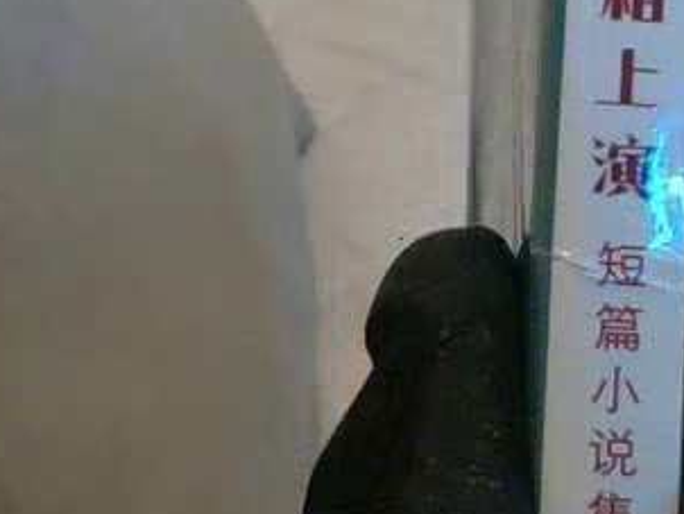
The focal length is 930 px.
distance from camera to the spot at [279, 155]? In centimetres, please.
36.5
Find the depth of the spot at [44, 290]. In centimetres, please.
20.7
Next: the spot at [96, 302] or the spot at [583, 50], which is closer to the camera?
spot at [583, 50]
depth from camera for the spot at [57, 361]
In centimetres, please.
20.1
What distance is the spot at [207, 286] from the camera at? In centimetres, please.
26.0
